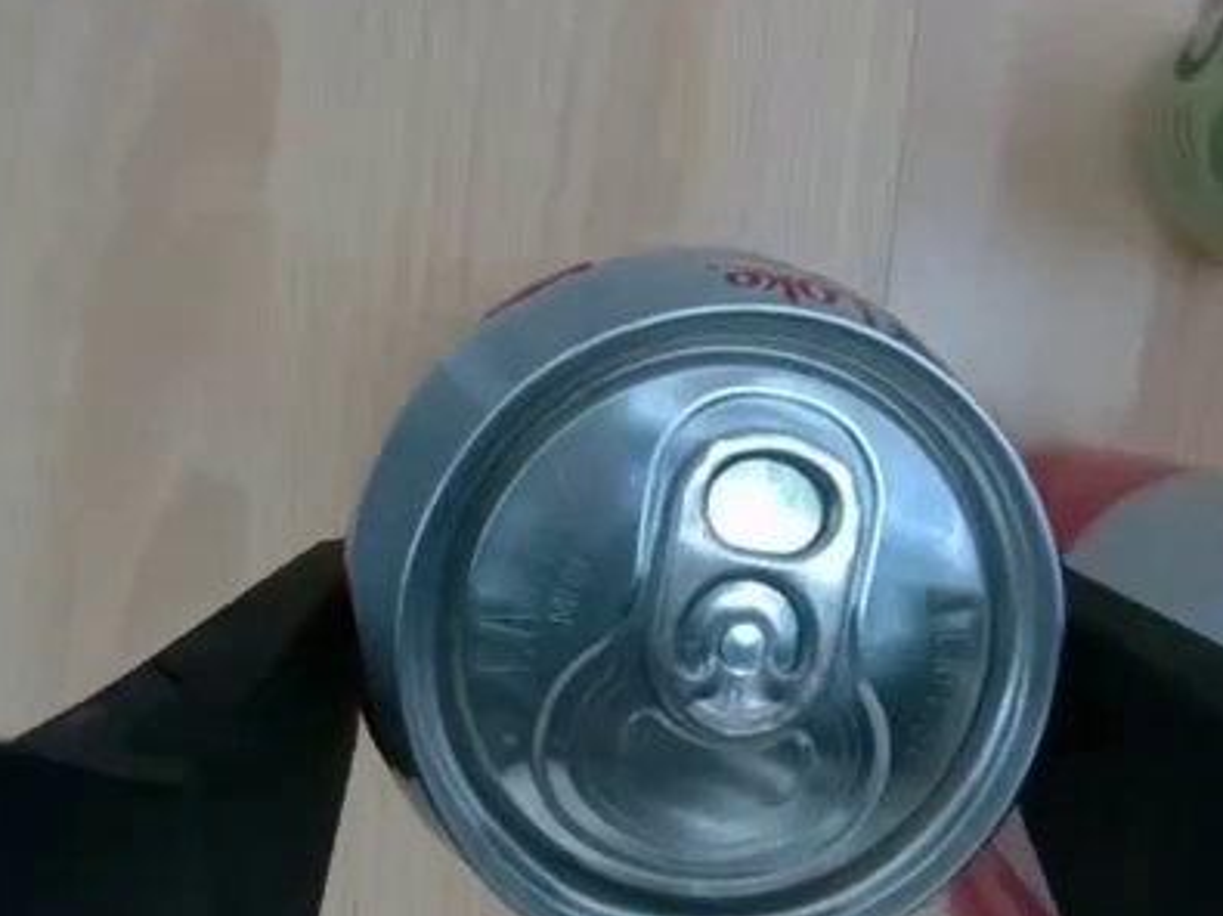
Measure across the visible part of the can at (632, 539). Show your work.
Physical size: about 6.5 cm
Edges: (455, 352), (952, 876)
Apparent size = sqrt((952 - 455)^2 + (876 - 352)^2) = 722 px
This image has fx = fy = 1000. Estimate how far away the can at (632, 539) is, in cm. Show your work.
Depth = focal length * physical size / apparent size = 1000 * 6.5 / 722 = 9.0 cm
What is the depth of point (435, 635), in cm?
8.6
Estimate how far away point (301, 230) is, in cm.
20.1
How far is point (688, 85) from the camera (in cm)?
20.0
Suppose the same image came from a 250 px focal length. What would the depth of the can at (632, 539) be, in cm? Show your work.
Depth = focal length * physical size / apparent size = 250 * 6.5 / 722 = 2.3 cm
